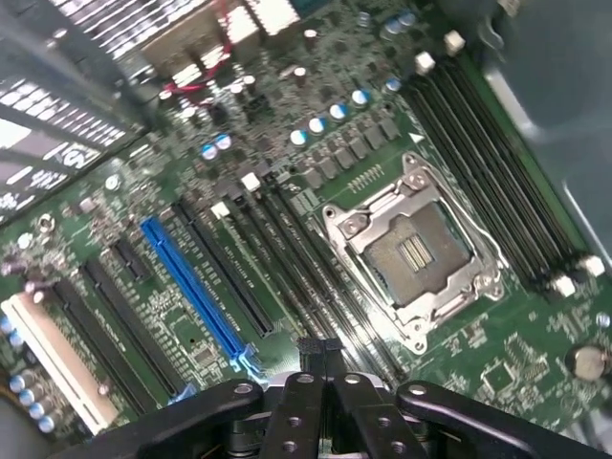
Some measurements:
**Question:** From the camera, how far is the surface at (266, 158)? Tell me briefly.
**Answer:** I'd say 21.5 centimeters.

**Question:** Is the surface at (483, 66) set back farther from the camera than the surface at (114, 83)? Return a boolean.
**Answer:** True

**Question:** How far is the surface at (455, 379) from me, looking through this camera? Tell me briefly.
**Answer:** It's 22.3 centimeters away.

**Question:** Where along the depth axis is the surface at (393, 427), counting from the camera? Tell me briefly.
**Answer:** Around 8.0 centimeters.

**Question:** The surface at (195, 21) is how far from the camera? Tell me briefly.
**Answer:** The surface at (195, 21) sits about 18.1 centimeters away.

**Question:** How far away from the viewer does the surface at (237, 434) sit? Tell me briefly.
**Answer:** Close to 9.5 centimeters.

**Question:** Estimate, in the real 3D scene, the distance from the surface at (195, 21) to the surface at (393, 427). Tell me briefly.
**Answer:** Approximately 19.0 centimeters.

